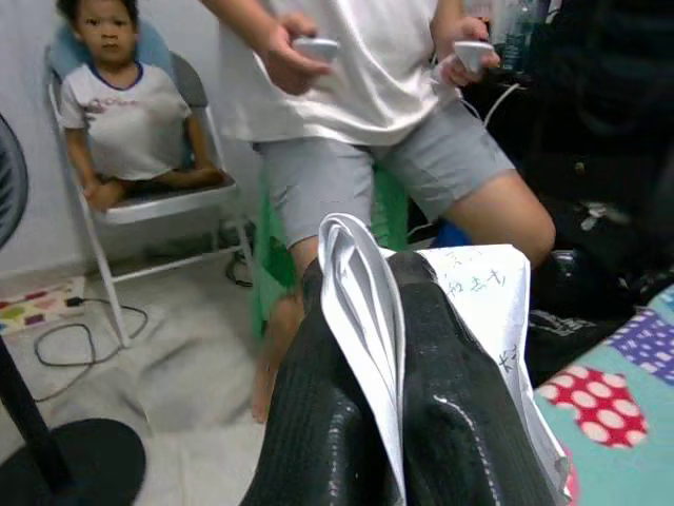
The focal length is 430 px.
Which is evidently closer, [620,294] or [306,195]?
[306,195]

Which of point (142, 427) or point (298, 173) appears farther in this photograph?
point (142, 427)

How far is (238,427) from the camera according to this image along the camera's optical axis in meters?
0.941

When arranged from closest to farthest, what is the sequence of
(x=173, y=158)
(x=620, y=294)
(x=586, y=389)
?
1. (x=586, y=389)
2. (x=620, y=294)
3. (x=173, y=158)

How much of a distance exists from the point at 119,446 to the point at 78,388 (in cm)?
22.9

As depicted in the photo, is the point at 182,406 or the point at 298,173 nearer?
the point at 298,173

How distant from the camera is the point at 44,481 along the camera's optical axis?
80.4 cm

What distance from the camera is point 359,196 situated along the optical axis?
71.2 cm

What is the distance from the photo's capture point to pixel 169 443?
0.901 m

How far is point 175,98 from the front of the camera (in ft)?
3.711

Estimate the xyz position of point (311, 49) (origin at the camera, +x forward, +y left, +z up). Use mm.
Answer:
(540, 30, 256)

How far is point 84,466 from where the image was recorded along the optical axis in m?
0.832

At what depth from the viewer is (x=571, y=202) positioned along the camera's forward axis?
99.1 centimetres

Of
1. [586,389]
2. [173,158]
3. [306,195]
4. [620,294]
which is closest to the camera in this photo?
[586,389]

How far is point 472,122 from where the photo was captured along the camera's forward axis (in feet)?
2.564

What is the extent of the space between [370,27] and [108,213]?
28.76 inches

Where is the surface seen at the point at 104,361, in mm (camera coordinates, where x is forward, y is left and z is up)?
(1086, 584, -279)

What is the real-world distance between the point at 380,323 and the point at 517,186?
0.778m

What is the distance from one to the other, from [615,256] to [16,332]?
153.8cm

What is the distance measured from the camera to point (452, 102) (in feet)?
2.558

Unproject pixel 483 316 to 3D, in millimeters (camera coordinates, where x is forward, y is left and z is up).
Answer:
(108, -37, -17)

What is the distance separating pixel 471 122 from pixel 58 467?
0.985 meters

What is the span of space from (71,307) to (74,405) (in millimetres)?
392
